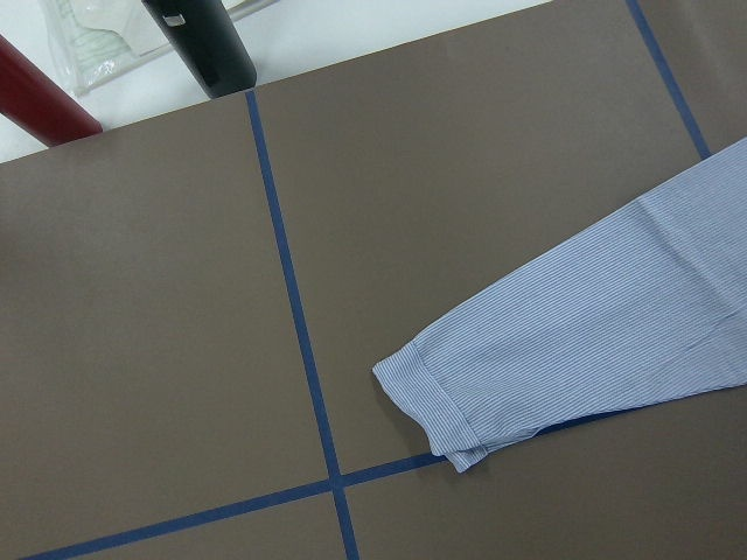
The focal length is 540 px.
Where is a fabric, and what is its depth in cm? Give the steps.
Location: (626, 317)
Opposite edges: (556, 248), (645, 405)
Span in pixels = √((645 - 556)² + (405 - 248)²) = 180 px
Physical span ≈ 15.2 cm
Depth = focal length × physical span / span in pixels = 540 × 15.2 / 180 = 45.6 cm
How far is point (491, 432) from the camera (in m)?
0.445
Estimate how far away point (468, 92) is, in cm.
54.1
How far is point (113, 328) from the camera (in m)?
0.517
